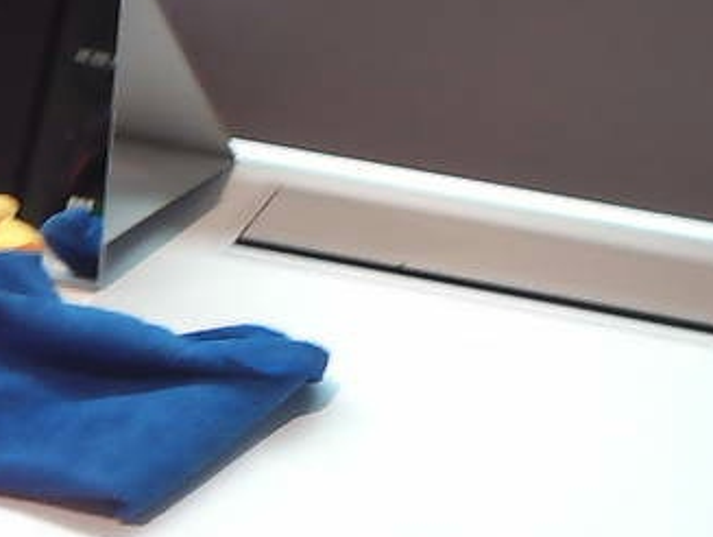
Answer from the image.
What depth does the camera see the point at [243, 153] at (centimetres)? 85.6 cm.
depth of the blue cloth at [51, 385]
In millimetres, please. 558 mm.
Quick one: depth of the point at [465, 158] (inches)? 30.9 in.
